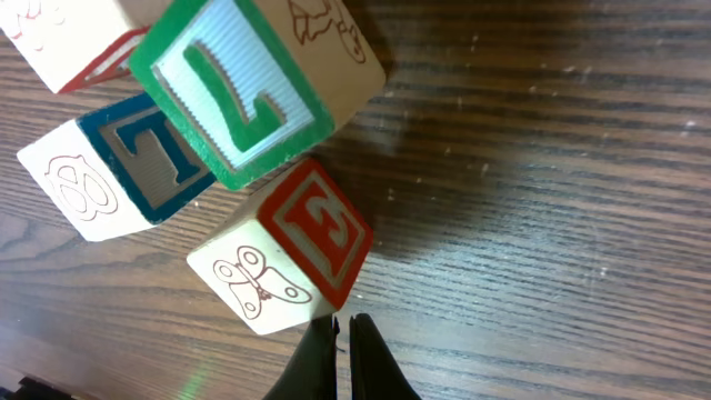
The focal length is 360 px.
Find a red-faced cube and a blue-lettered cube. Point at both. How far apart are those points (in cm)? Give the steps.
Red-faced cube: pixel (296, 261), depth ≈ 7.7 cm
Blue-lettered cube: pixel (111, 182), depth ≈ 8.3 cm
Gap across the image ≈ 4.7 cm
Depth gap = 8.3 - 7.7 = 0.6 cm
Total distance = √(gap across the image² + depth gap²) = √(4.7² + 0.6²) = 4.7 cm
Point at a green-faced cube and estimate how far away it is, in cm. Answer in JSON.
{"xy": [240, 95], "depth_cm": 5.9}
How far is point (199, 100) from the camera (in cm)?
6.2
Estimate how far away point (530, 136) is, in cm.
7.6
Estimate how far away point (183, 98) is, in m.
0.06
